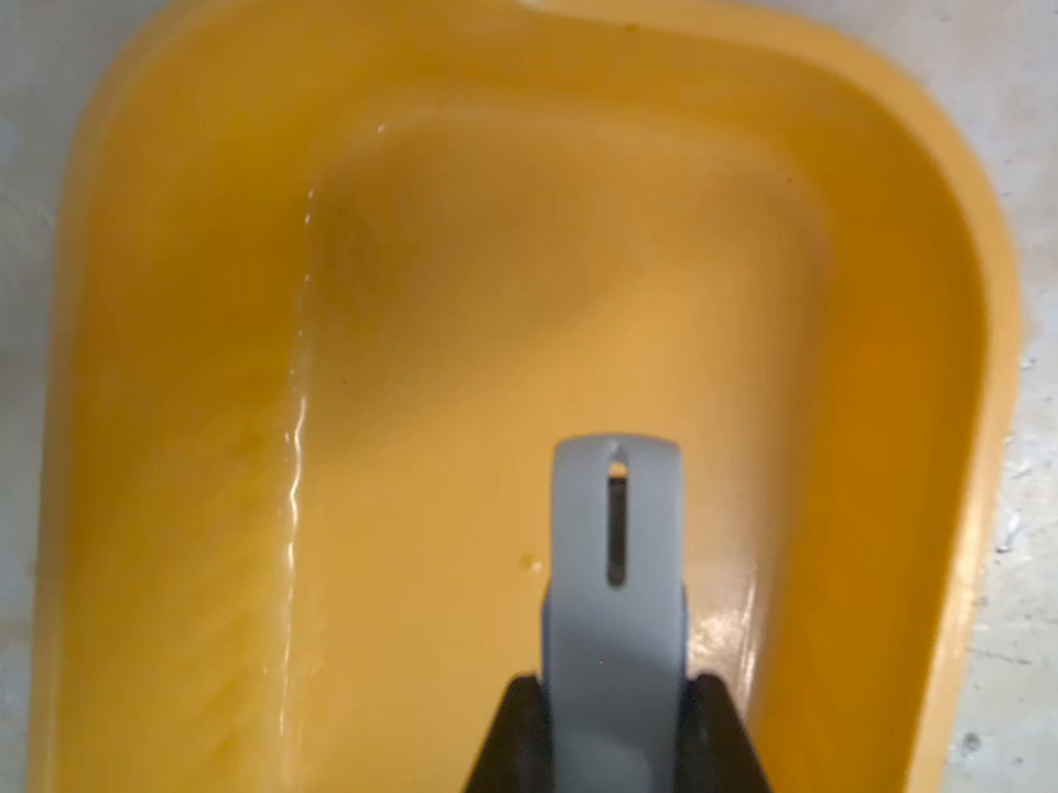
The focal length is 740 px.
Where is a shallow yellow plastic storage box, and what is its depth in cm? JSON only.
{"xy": [473, 207], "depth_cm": 18.8}
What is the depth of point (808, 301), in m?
0.183
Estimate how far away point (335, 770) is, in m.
0.206
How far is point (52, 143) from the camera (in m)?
0.199
